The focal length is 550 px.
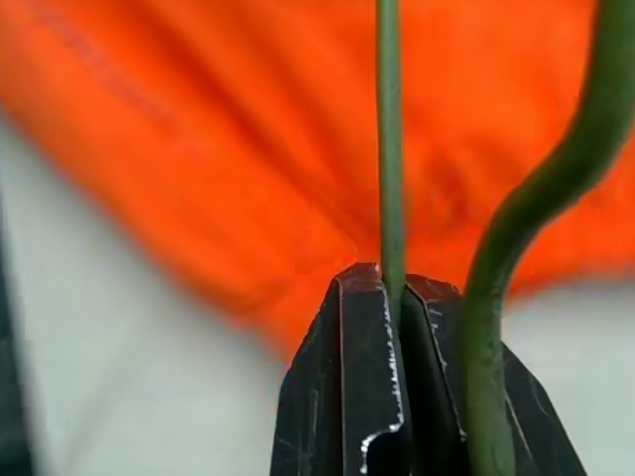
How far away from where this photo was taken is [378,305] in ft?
0.24

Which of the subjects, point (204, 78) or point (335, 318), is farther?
point (204, 78)

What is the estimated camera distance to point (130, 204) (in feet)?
0.60

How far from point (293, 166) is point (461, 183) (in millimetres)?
59

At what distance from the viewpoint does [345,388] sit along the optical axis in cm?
6.1

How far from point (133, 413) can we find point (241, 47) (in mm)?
134

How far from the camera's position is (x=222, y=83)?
0.20m

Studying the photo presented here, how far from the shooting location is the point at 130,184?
18.4 cm

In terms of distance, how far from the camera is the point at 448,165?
19.2 centimetres

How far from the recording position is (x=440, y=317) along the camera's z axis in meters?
0.07

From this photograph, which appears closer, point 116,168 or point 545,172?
point 545,172

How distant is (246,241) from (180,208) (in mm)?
25

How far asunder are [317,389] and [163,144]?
14.2cm

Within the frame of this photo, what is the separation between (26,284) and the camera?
0.20 m

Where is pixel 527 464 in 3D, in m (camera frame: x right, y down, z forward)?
(0.022, 0.024, 0.055)

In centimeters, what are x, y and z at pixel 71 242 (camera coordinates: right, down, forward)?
(-8.8, 0.2, 20.2)

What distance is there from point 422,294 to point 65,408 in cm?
15.8

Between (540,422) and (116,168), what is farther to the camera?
(116,168)

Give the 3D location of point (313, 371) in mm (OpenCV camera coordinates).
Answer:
(0, 16, 66)

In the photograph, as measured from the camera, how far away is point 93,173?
18.9cm
